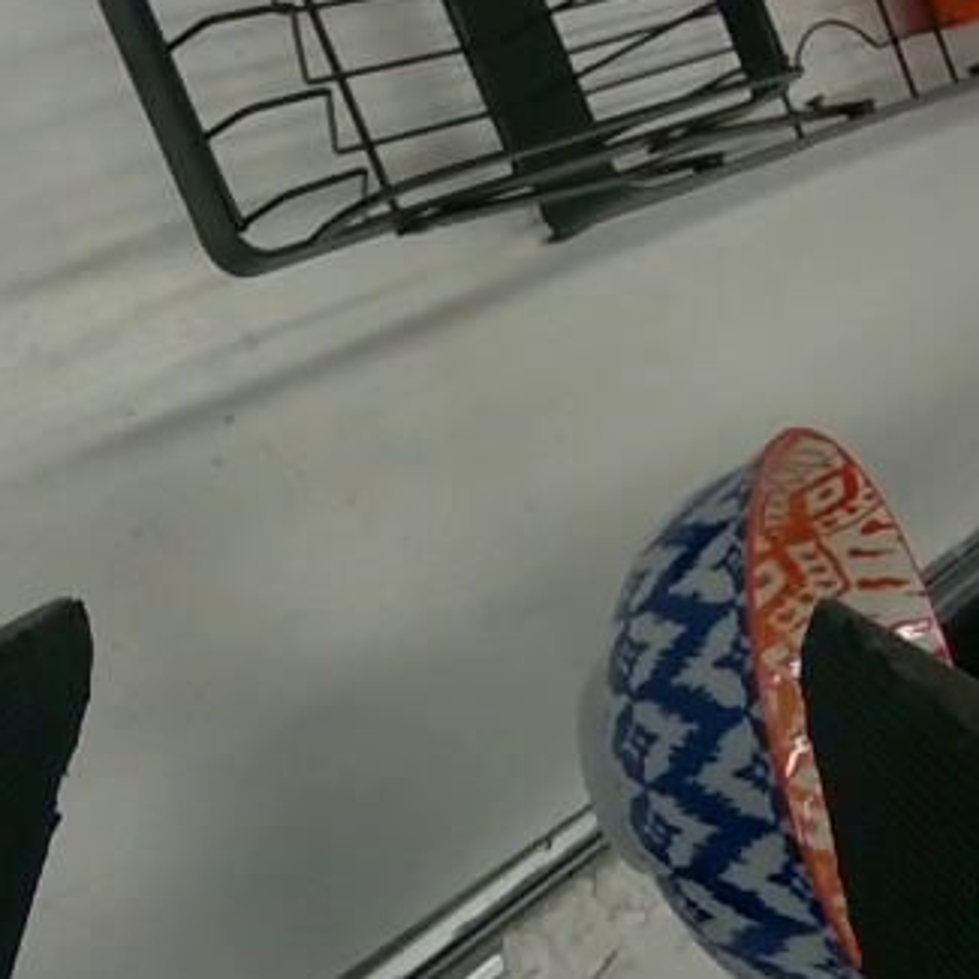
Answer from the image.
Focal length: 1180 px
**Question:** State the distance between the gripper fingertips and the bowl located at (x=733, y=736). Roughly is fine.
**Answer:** Approximately 6 centimetres.

